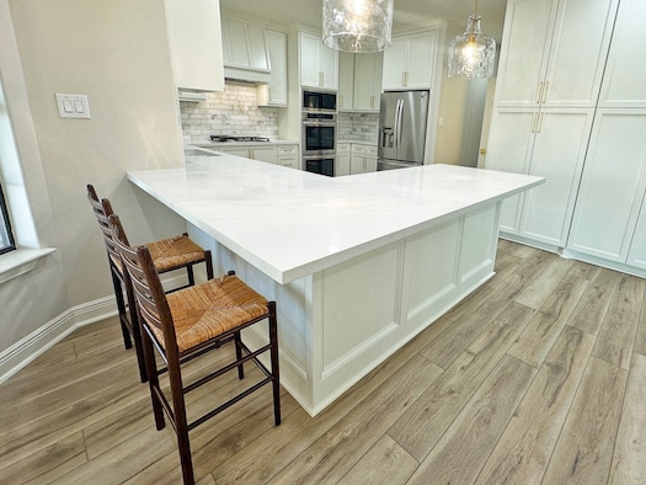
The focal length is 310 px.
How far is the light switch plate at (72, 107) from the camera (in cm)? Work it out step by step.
Edges: (56, 105), (89, 105)
True span ≈ 17.0 cm
Span in the image = 89 − 56 = 33 px
Distance from the camera = focal length × true span / span in the image = 310 × 17.0 / 33 = 159.7 cm
